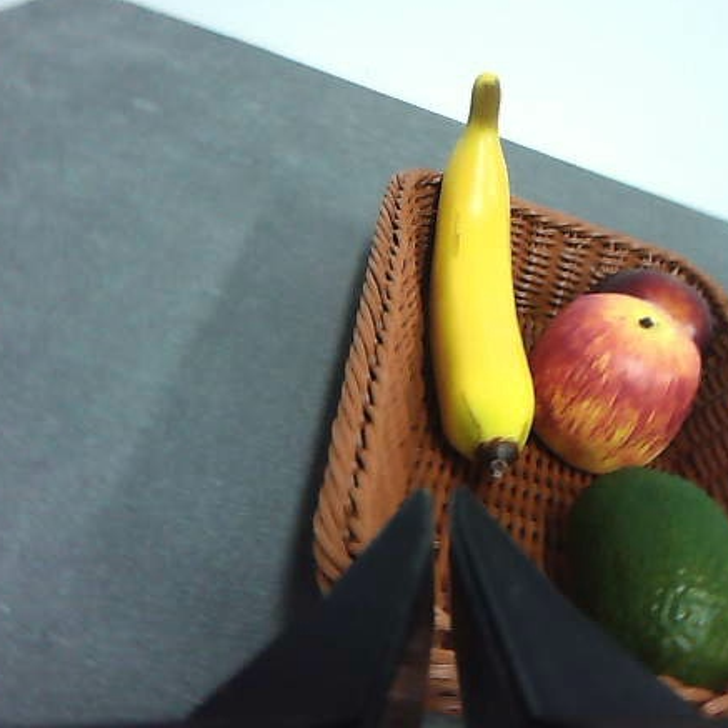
After turning the printed photo 180 degrees, which side of the yellow banana at (x=477, y=277) is the dark green avocado at (x=663, y=575) on, left or right?
left

Which side edge of the image is the dark green avocado at (x=663, y=575) not nearer to than the yellow banana at (x=477, y=277), left or right?
left

